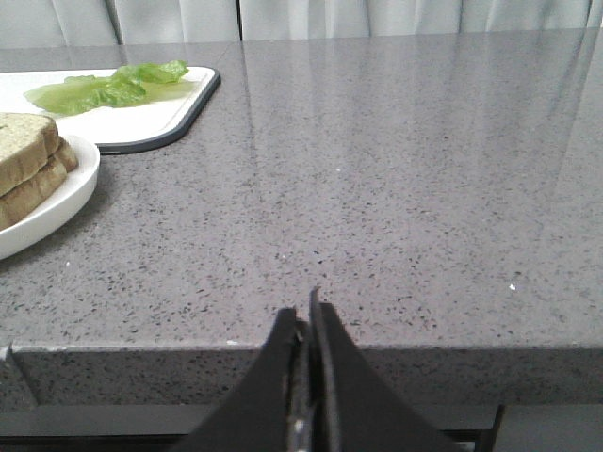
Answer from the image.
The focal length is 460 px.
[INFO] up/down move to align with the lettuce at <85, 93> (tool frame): up by 2.2 centimetres
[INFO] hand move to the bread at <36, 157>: left by 16.8 centimetres, up by 0.2 centimetres, forward by 18.6 centimetres
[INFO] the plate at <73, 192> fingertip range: 20.9 centimetres
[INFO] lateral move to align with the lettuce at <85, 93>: left by 21.3 centimetres
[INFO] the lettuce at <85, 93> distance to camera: 45.5 centimetres
